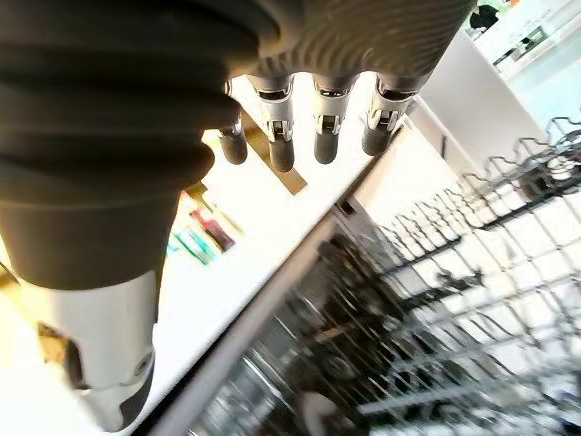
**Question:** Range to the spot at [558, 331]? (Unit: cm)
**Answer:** About 30.6 centimetres

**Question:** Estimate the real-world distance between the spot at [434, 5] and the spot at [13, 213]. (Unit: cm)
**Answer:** About 9.8 centimetres

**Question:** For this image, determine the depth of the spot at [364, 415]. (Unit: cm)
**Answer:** About 32.6 centimetres

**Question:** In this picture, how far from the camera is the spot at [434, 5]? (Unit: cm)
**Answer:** About 7.9 centimetres

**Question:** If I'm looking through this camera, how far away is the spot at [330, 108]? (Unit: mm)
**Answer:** About 155 millimetres

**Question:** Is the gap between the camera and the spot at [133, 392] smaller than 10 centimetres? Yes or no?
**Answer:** Yes

